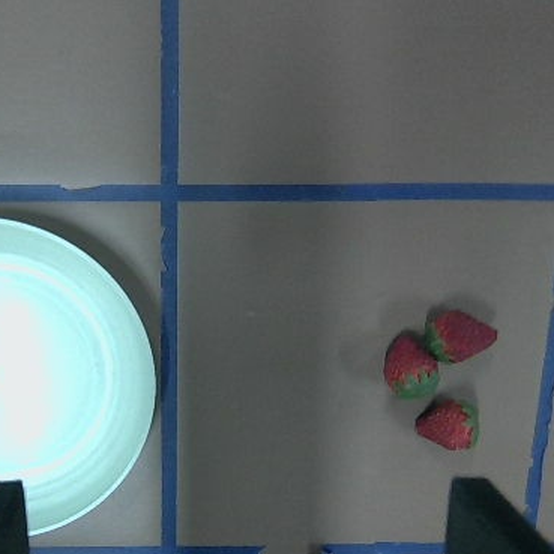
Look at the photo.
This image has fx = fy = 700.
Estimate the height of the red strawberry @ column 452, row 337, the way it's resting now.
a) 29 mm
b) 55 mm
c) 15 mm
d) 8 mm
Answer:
a)
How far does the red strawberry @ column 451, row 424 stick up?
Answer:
30 mm
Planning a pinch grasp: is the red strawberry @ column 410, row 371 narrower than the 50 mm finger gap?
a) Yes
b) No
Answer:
a)
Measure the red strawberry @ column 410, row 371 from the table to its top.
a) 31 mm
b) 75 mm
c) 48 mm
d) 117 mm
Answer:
a)
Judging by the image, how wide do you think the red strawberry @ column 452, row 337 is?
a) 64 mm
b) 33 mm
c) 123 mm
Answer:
b)
